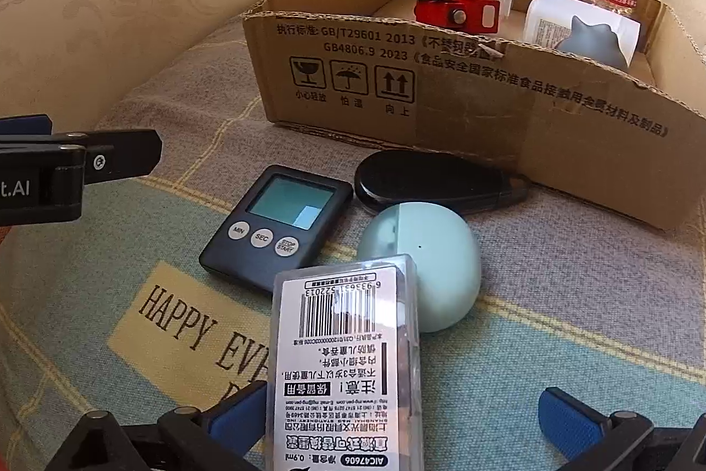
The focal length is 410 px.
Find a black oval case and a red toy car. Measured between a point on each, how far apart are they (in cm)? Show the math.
Black oval case: pixel (428, 180), depth ≈ 19.0 cm
Red toy car: pixel (457, 15), depth ≈ 23.3 cm
Difference in the image plane ≈ 13.9 cm
Depth difference = 23.3 - 19.0 = 4.3 cm
Distance = sqrt(difference in the image plane^2 + depth difference^2) = sqrt(13.9^2 + 4.3^2) = 14.5 cm
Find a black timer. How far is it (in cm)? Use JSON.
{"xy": [280, 223], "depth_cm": 18.1}
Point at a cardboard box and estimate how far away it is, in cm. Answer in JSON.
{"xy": [532, 102], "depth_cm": 16.1}
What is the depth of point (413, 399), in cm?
11.9
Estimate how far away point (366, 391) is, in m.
0.118
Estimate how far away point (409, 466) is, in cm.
10.9
